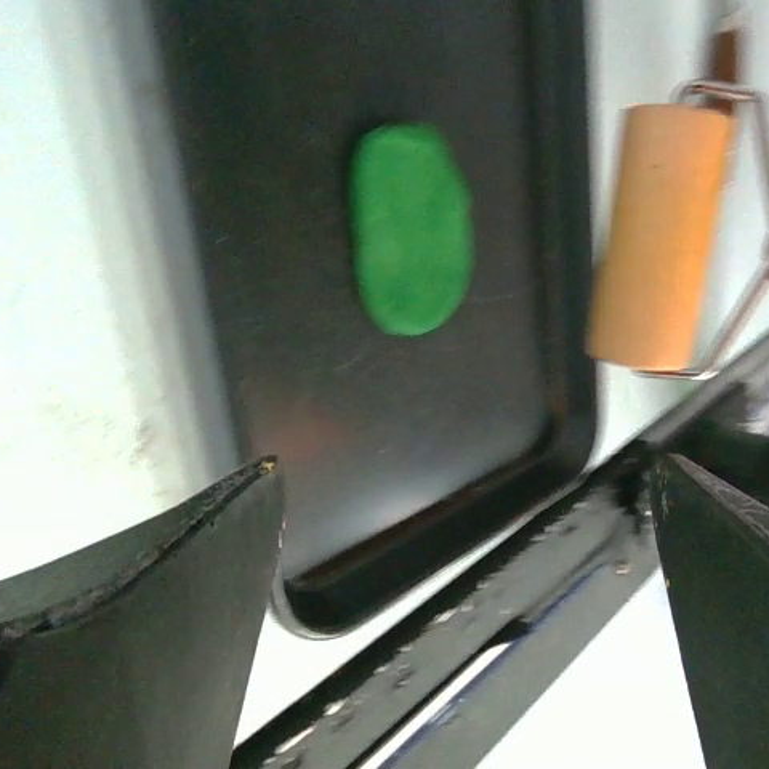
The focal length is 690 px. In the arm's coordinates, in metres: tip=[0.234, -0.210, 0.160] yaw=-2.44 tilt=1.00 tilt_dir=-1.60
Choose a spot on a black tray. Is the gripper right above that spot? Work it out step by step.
Black tray: at (430, 431)
Where the gripper would land: (165, 373)
Offset right in the image ≈ 0.136 m
Offset up in the image ≈ -0.050 m
Image right, in the arm's axes = (cos(yaw), sin(yaw)) = (cos(-2.44), sin(-2.44)) = (-0.764, -0.645)
Image up, in the arm's axes = (-sin(yaw), cos(yaw)) = (0.645, -0.764)
Move = offset right * image right + offset up * image up = 0.136 * (-0.764, -0.645) + (-0.050) * (0.645, -0.764) = (-0.136, -0.050) m
Goal = tip + move = (0.234, -0.210) + (-0.136, -0.050) = (0.098, -0.260) m
Length of the move = sqrt((-0.136)^2 + (-0.050)^2) = 0.145 m
Lined up (within 0.02 m)? 0.145 >= 0.02, so no
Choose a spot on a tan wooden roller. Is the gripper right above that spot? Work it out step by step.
Tan wooden roller: at (675, 136)
Where the gripper would land: (165, 373)
Offset right in the image ≈ 0.134 m
Offset up in the image ≈ 0.084 m
Image right, in the arm's axes = (cos(yaw), sin(yaw)) = (cos(-2.44), sin(-2.44)) = (-0.764, -0.645)
Image up, in the arm's axes = (-sin(yaw), cos(yaw)) = (0.645, -0.764)
Move = offset right * image right + offset up * image up = 0.134 * (-0.764, -0.645) + 0.084 * (0.645, -0.764) = (-0.048, -0.151) m
Goal = tip + move = (0.234, -0.210) + (-0.048, -0.151) = (0.186, -0.361) m
Length of the move = sqrt((-0.048)^2 + (-0.151)^2) = 0.158 m
Lined up (within 0.02 m)? 0.158 >= 0.02, so no
